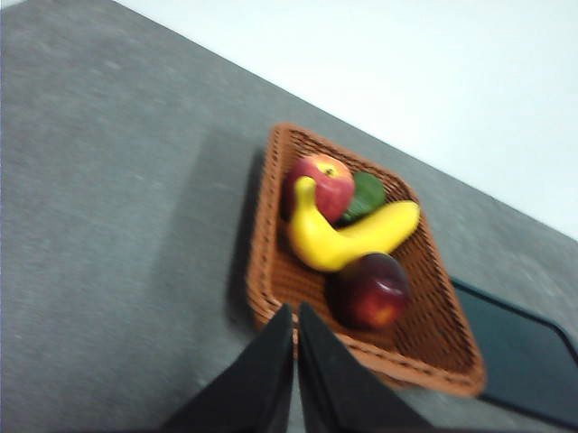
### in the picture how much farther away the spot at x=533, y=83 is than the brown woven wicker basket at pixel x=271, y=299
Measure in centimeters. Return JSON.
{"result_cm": 45.8}

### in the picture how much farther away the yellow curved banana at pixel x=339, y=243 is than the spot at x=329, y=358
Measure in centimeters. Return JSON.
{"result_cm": 26.6}

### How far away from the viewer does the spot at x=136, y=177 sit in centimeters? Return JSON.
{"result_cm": 37.1}

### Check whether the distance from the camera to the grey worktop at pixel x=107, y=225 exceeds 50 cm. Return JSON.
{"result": false}

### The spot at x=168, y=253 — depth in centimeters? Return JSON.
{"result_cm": 32.5}

